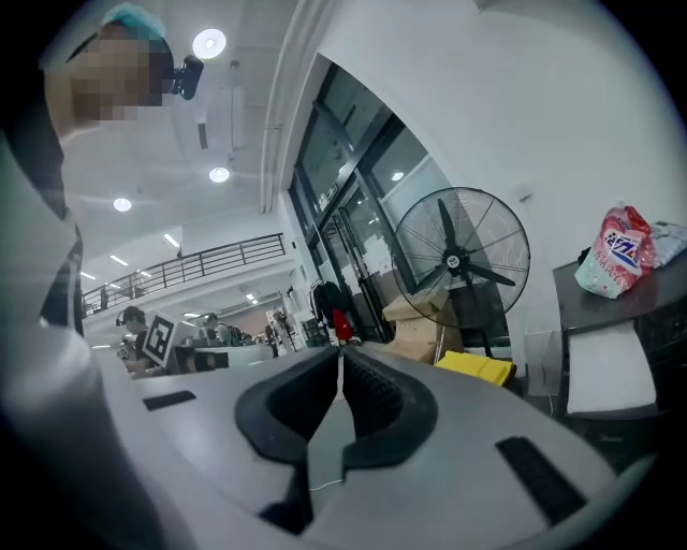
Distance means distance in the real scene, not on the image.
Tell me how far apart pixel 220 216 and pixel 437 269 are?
5.232 meters

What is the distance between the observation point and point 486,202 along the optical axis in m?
0.612

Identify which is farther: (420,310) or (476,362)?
(420,310)

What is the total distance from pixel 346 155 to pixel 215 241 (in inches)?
150.09

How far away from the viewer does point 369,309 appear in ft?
8.275

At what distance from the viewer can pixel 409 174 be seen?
1515 millimetres

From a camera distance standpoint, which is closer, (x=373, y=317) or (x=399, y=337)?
(x=399, y=337)

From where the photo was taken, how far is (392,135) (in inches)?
58.66

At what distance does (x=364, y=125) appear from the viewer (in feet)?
5.523

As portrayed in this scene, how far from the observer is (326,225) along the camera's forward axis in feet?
10.107

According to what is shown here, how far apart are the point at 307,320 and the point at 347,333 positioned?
1.185 m

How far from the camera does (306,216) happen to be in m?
3.645

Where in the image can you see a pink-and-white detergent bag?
(614, 252)

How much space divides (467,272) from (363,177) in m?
1.764

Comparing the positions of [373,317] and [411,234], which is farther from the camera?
[373,317]

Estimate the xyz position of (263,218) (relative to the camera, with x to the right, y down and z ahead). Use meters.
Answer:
(-2.319, -1.517, 4.369)

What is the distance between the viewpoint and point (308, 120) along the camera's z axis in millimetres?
2646

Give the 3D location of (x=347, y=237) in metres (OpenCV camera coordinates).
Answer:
(0.076, -0.539, 2.662)
